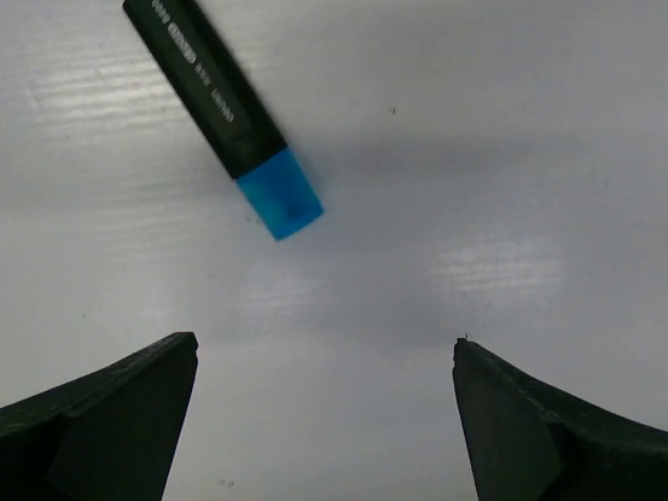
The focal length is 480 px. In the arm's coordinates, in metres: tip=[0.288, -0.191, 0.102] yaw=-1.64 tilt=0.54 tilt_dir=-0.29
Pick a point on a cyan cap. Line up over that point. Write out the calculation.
Cyan cap: at (277, 187)
Where the gripper would land: (306, 269)
Error right in the image: about -0.012 m
Error up in the image: about 0.040 m
Image right, in the arm's axes = (cos(yaw), sin(yaw)) = (cos(-1.64), sin(-1.64)) = (-0.069, -0.998)
Image up, in the arm's axes = (-sin(yaw), cos(yaw)) = (0.998, -0.069)
Move = error right * image right + error up * image up = -0.012 * (-0.069, -0.998) + 0.040 * (0.998, -0.069) = (0.041, 0.009) m
Goal = tip + move = (0.288, -0.191) + (0.041, 0.009) = (0.329, -0.182) m
Distance to move = sqrt(0.041^2 + 0.009^2) = 0.042 m
Lined up already (within 0.02 m)? 0.042 >= 0.02, so no
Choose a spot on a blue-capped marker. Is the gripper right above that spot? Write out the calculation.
Blue-capped marker: at (191, 53)
Where the gripper would land: (306, 269)
Error right in the image: about -0.041 m
Error up in the image: about 0.089 m
Image right, in the arm's axes = (cos(yaw), sin(yaw)) = (cos(-1.64), sin(-1.64)) = (-0.069, -0.998)
Image up, in the arm's axes = (-sin(yaw), cos(yaw)) = (0.998, -0.069)
Move = error right * image right + error up * image up = -0.041 * (-0.069, -0.998) + 0.089 * (0.998, -0.069) = (0.092, 0.035) m
Goal = tip + move = (0.288, -0.191) + (0.092, 0.035) = (0.380, -0.156) m
Distance to move = sqrt(0.092^2 + 0.035^2) = 0.098 m
Lined up (within 0.02 m)? 0.098 >= 0.02, so no
